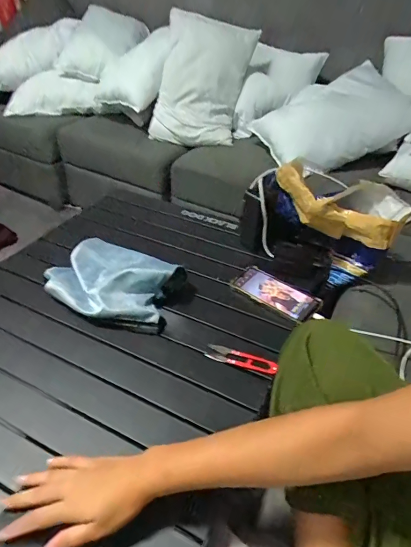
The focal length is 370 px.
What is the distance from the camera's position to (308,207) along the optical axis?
0.74 metres

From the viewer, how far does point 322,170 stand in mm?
1215

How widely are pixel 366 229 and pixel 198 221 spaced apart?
40.1 centimetres

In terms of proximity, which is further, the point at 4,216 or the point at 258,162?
the point at 4,216

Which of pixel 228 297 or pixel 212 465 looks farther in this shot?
pixel 228 297

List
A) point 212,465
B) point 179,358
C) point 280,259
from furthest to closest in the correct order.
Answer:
point 280,259 > point 179,358 > point 212,465

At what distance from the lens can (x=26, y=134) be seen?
1.63 metres

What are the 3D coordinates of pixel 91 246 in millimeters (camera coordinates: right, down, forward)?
(-235, -56, 773)

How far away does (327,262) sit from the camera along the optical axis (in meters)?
0.83

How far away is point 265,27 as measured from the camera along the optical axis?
132.5 cm

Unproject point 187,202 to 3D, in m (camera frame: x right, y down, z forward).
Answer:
(-0.065, -0.259, 1.352)

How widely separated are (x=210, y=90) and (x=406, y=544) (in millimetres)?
1408

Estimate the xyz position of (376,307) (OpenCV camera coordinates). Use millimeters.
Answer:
(359, 72, 782)

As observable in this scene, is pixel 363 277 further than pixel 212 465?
Yes

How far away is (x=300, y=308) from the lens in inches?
26.87

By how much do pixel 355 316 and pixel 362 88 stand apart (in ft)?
2.77

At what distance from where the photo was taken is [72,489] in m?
0.41

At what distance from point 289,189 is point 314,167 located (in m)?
0.55

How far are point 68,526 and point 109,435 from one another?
12.4cm

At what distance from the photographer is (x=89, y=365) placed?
587 mm

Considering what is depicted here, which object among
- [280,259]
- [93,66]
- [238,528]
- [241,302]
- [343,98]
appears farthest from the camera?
[93,66]

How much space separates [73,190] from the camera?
1696mm

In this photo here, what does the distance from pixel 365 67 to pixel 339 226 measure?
2.117ft
